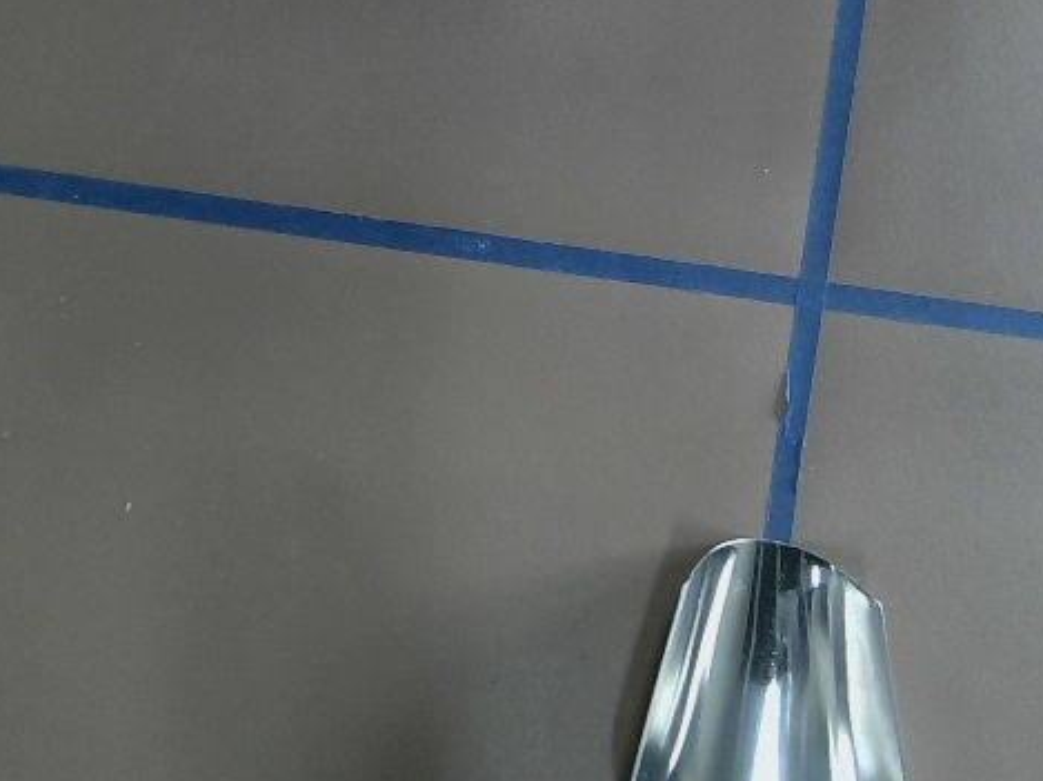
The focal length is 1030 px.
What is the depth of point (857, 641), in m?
0.354
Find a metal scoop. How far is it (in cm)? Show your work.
Position in the image: (768, 775)
Opposite edges: (650, 707), (892, 707)
Apparent span = 892 - 650 = 242 px
Real span ≈ 8.3 cm
Distance from the camera = focal length * real span / apparent span = 1030 * 8.3 / 242 = 35.3 cm
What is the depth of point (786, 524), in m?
0.369
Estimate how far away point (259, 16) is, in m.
0.357
